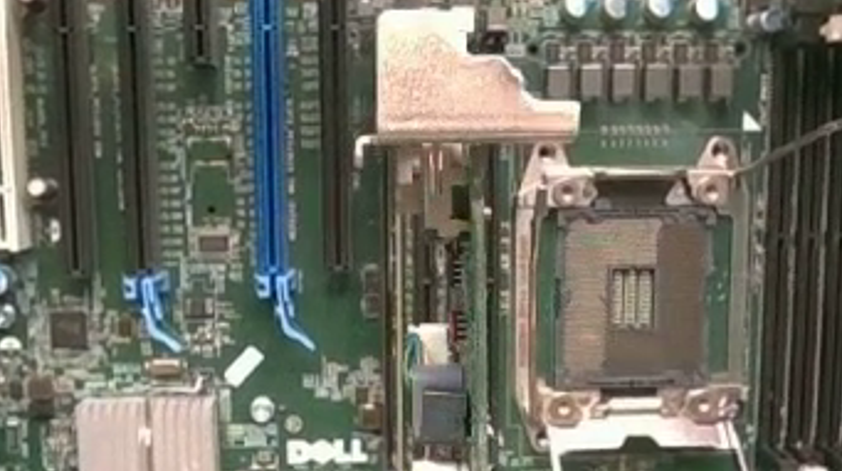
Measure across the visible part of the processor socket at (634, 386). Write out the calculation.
Real size ≈ 7.6 cm
Endpoints: (516, 395), (740, 379)
Apparent size = √((740 - 516)² + (395 - 379)²) = 225 px
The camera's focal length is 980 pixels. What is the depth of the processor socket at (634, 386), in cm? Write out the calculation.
Depth = focal length × real size / apparent size = 980 × 7.6 / 225 = 33.1 cm
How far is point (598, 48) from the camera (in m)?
0.307
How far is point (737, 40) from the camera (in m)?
0.309
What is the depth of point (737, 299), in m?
0.319
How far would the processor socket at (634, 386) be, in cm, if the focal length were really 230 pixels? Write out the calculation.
Depth = focal length × real size / apparent size = 230 × 7.6 / 225 = 7.8 cm
